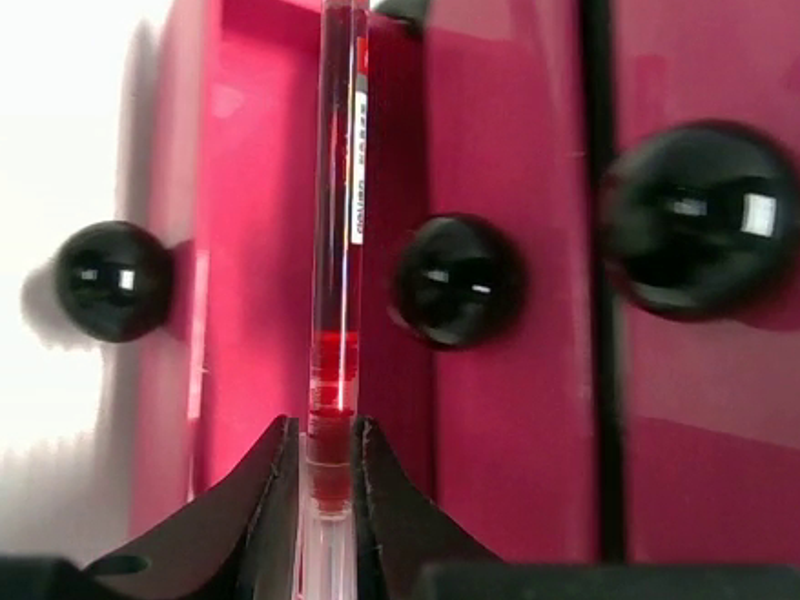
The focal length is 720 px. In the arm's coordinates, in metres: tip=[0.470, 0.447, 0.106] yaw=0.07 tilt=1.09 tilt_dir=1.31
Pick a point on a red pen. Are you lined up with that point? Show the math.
Red pen: at (341, 181)
Spot straight below the gripper: (209, 434)
Error right in the image ≈ -0.009 m (measured parallel to the ground, though from here the point appears right of the landing spot)
Error up in the image ≈ 0.047 m
Image right, in the arm's axes = (cos(yaw), sin(yaw)) = (cos(0.07), sin(0.07)) = (0.998, 0.070)
Image up, in the arm's axes = (-sin(yaw), cos(yaw)) = (-0.070, 0.998)
Move = error right * image right + error up * image up = -0.009 * (0.998, 0.070) + 0.047 * (-0.070, 0.998) = (-0.012, 0.046) m
Goal = tip + move = (0.470, 0.447) + (-0.012, 0.046) = (0.458, 0.493) m
Length of the move = sqrt((-0.012)^2 + 0.046^2) = 0.048 m
Lined up (within 0.02 m)? 0.048 >= 0.02, so no
